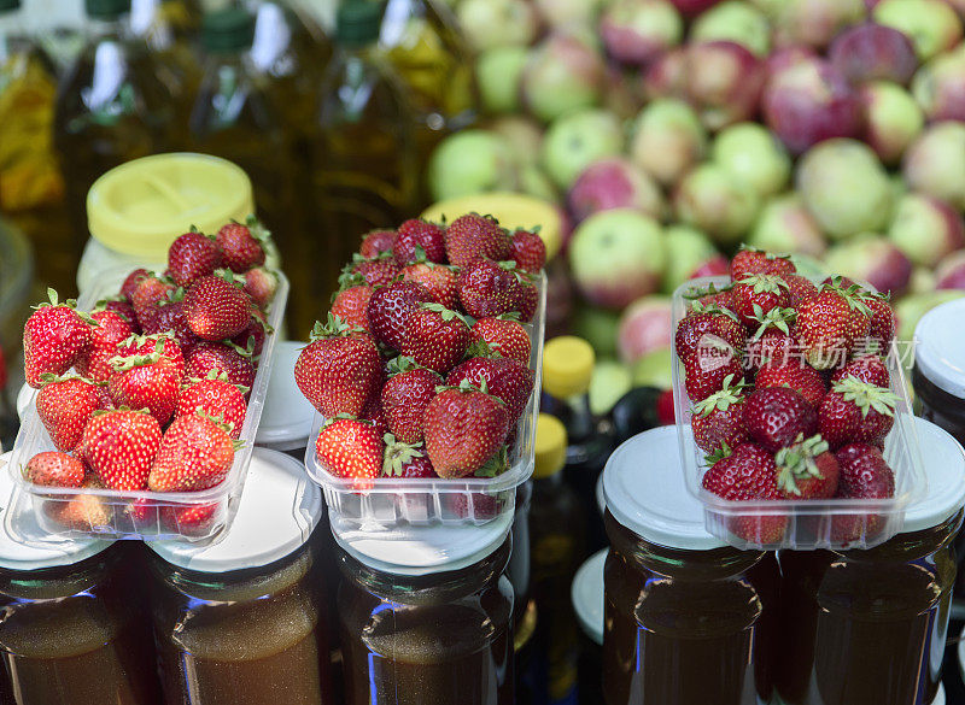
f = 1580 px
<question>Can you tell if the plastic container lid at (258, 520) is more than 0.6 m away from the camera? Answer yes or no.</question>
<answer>Yes.</answer>
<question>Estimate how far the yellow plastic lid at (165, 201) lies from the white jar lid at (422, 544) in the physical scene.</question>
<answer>0.363 m.</answer>
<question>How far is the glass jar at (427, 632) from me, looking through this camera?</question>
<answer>0.743 m.</answer>
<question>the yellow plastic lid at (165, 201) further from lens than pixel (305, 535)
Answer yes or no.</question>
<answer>Yes.</answer>
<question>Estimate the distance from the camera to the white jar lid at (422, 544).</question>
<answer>0.734 m.</answer>
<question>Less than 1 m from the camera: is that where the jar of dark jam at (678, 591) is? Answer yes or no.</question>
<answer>Yes.</answer>
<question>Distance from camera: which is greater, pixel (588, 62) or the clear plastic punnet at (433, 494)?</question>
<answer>Pixel (588, 62).</answer>
